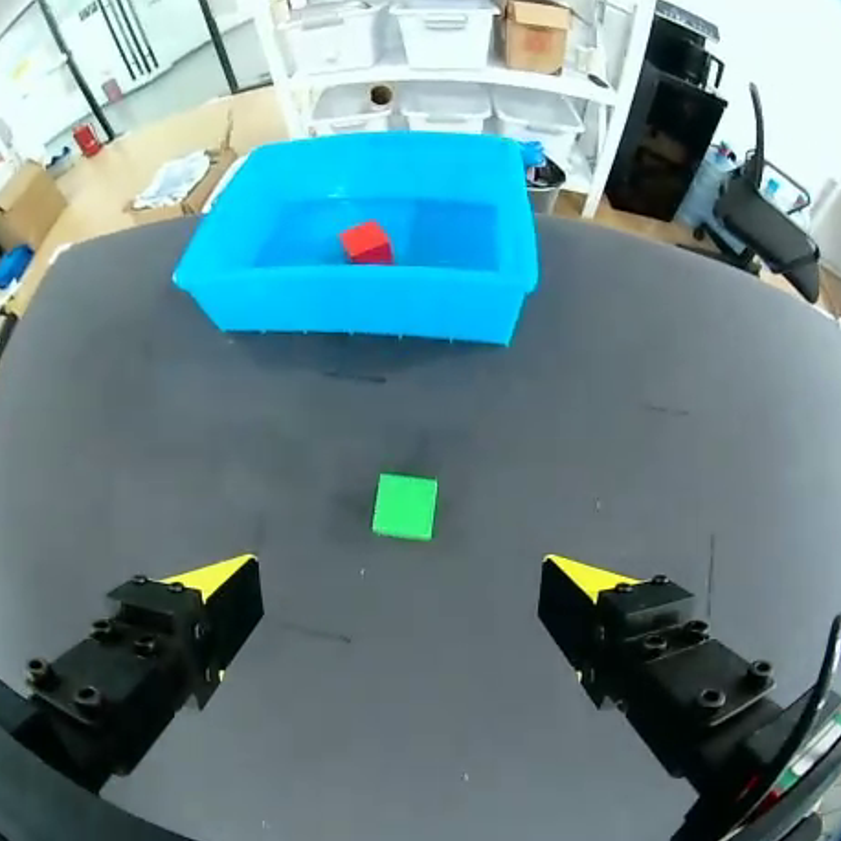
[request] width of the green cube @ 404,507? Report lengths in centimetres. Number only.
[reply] 2.9
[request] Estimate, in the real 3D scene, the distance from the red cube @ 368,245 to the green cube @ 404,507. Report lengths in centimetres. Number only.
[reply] 17.9
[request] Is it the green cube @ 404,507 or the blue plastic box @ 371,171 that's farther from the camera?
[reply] blue plastic box
